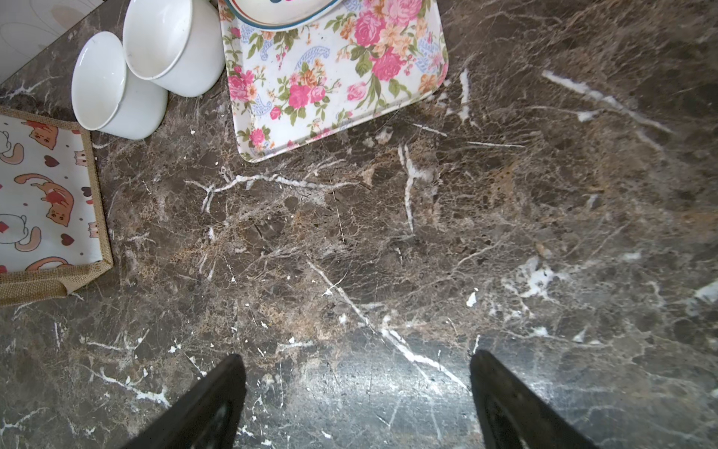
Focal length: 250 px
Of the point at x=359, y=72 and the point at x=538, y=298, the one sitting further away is the point at x=359, y=72.
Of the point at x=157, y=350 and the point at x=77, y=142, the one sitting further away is the point at x=77, y=142.
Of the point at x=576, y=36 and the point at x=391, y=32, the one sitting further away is the point at x=391, y=32.
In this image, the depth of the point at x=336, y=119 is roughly 23.9 centimetres.
